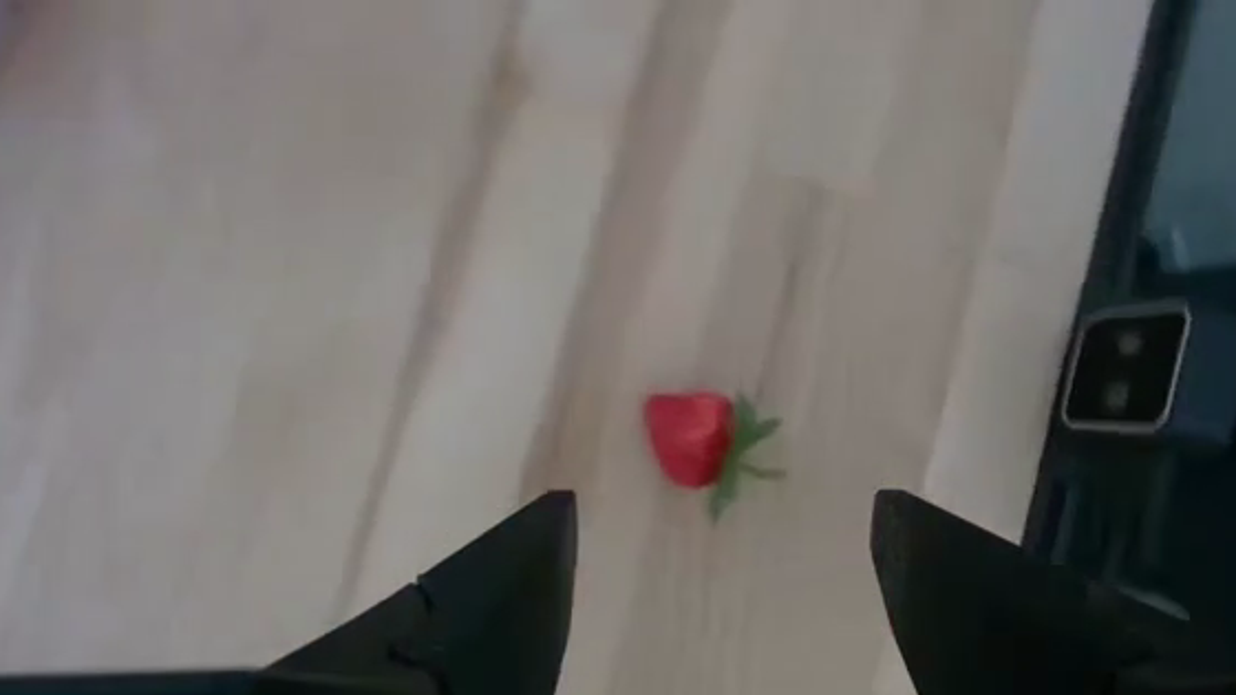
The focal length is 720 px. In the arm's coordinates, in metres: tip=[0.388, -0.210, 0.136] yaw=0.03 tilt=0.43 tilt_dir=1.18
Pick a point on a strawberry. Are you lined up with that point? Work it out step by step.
Strawberry: pixel (694, 437)
Going straight down, the gripper lands at: (623, 476)
Error right in the picture ~ 0.018 m
Error up in the picture ~ 0.012 m
Picture right, in the arm's axes = (cos(yaw), sin(yaw)) = (cos(0.03), sin(0.03)) = (1.000, 0.030)
Picture up, in the arm's axes = (-sin(yaw), cos(yaw)) = (-0.030, 1.000)
Move = error right * picture right + error up * picture up = 0.018 * (1.000, 0.030) + 0.012 * (-0.030, 1.000) = (0.018, 0.013) m
Goal = tip + move = (0.388, -0.210) + (0.018, 0.013) = (0.406, -0.197) m
Length of the move = sqrt(0.018**2 + 0.013**2) = 0.022 m
Lined up (within 0.02 m)? 0.022 >= 0.02, so no
